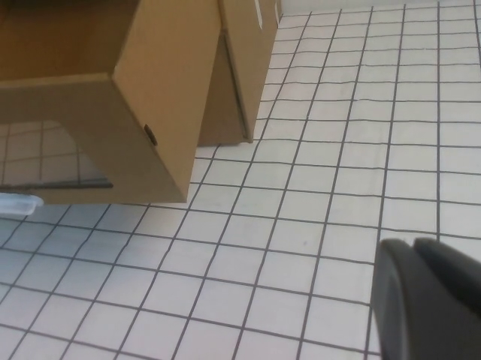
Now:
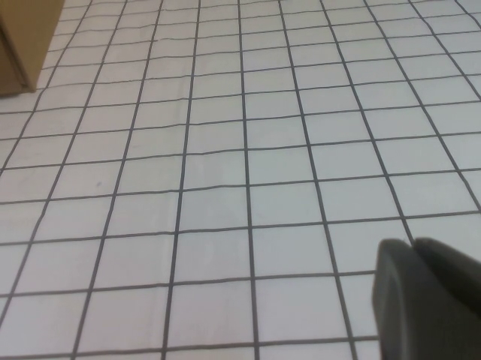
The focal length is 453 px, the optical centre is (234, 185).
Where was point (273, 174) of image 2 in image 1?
hidden
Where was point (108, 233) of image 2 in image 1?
[314, 292]
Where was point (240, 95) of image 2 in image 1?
[434, 173]
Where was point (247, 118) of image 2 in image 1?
[441, 200]
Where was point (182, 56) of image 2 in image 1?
[379, 121]
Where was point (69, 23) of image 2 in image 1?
[277, 72]
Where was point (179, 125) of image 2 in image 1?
[374, 196]
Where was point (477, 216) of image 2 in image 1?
out of view
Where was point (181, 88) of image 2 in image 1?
[377, 157]
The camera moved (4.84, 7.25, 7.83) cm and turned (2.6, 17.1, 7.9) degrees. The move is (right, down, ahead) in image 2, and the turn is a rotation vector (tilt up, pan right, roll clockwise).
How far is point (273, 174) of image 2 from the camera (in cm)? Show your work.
Match in image 1: hidden, so can't triangulate
Estimated depth ≈ 32.5 cm
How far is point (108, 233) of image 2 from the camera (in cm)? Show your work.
Match in image 1: (314, 292)
Lens distortion: small
Corrected for the turn = (314, 292) rotated by (-2.6, -17.1, -7.9) degrees = (194, 310)
Parallax in x = 194 - 108 = 86 px
Pixels from centre = 194 - 234 = -40 px
Depth = (focal length * move right - pixels from centre * move ahead) / parallax = (453 * 4.84 - (-40) * 7.83) / 86 = (2192.52 - (-313.2)) / 86 = 2505.72 / 86 = 29.1 cm
